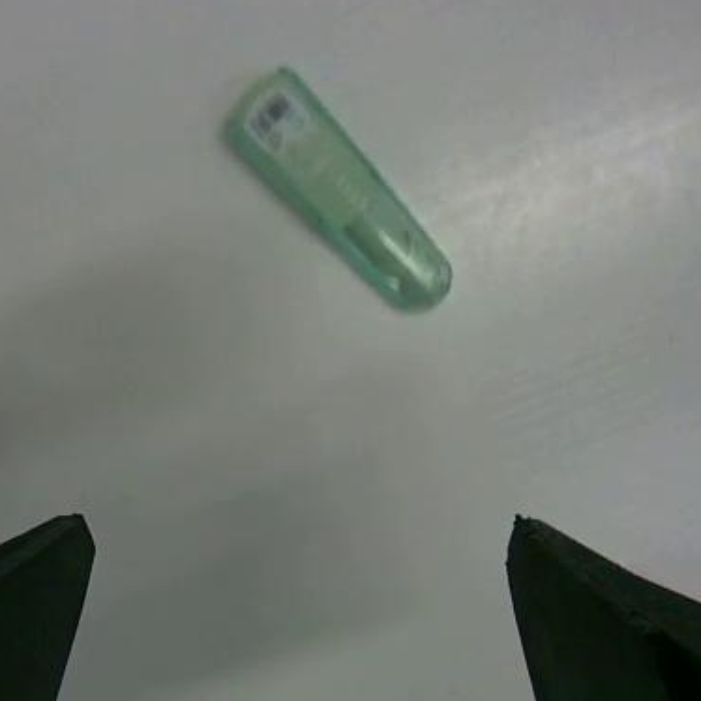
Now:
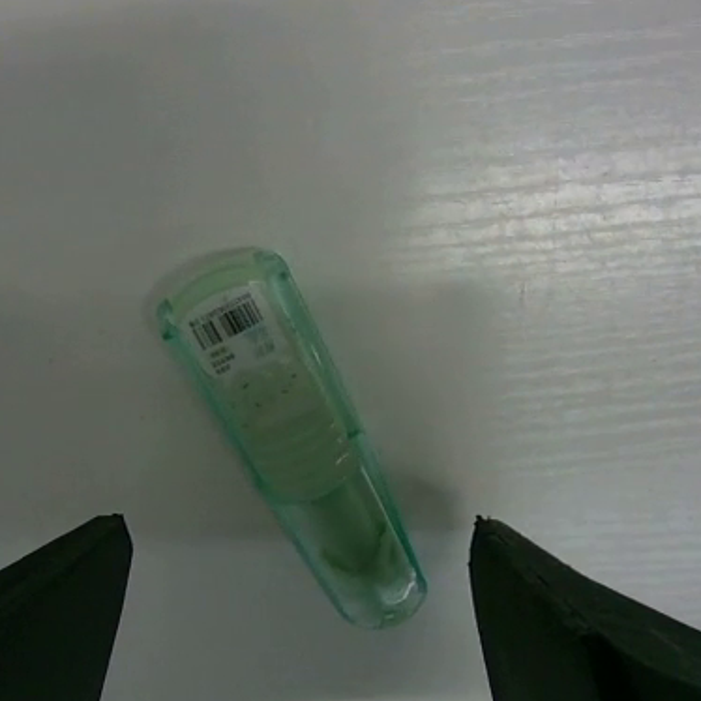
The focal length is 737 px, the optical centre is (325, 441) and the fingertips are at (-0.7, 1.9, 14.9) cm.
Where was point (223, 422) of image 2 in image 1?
[287, 184]
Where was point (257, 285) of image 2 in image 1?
[283, 86]
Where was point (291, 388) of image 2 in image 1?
[323, 147]
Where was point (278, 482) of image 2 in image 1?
[332, 214]
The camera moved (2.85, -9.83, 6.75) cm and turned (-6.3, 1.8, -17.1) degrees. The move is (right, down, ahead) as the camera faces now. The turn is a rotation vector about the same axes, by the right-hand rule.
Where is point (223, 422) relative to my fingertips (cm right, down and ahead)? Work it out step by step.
Match in image 1: (287, 184)
Lens distortion: small
Without the rotation = (287, 184) rotated by (6.3, -1.8, 17.1) degrees = (355, 87)
Disparity in y = 87 − 422 = -335 px
Pixels from centre = 87 − 441 = -354 px
Depth = (focal length × move down − pixels from centre × move ahead) / disparity = (737 × (-9.83) − (-354) × 6.75) / (-335) = (-7244.71 − (-2389.5)) / (-335) = -4855.21 / (-335) = 14.5 cm
Right of the camera = (x − centre x) × depth / focal length = (223 − 325) × 14.5 / 737 = -2.0 cm
Down from the camera = (y − centre y) × depth / focal length = (422 − 441) × 14.5 / 737 = -0.4 cm
From the fingertips = (right, down, depth) − fingertips = (-2.0, -0.4, 14.5) − (-0.7, 1.9, 14.9) = (-1.3, -2.3, -0.4) cm
If I closed now, would that point be between the fingertips? maybe
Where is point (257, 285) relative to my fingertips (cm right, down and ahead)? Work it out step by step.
Match in image 1: (283, 86)
Lens distortion: small
Without the rotation = (283, 86) rotated by (6.3, -1.8, 17.1) degrees = (382, -19)
Disparity in y = -19 − 285 = -304 px
Pixels from centre = -19 − 441 = -460 px
Depth = (focal length × move down − pixels from centre × move ahead) / disparity = (737 × (-9.83) − (-460) × 6.75) / (-304) = (-7244.71 − (-3105)) / (-304) = -4139.71 / (-304) = 13.6 cm
Right of the camera = (x − centre x) × depth / focal length = (257 − 325) × 13.6 / 737 = -1.3 cm
Down from the camera = (y − centre y) × depth / focal length = (285 − 441) × 13.6 / 737 = -2.9 cm
From the fingertips = (right, down, depth) − fingertips = (-1.3, -2.9, 13.6) − (-0.7, 1.9, 14.9) = (-0.6, -4.8, -1.3) cm
If I closed now, would that point be between the fingertips? no
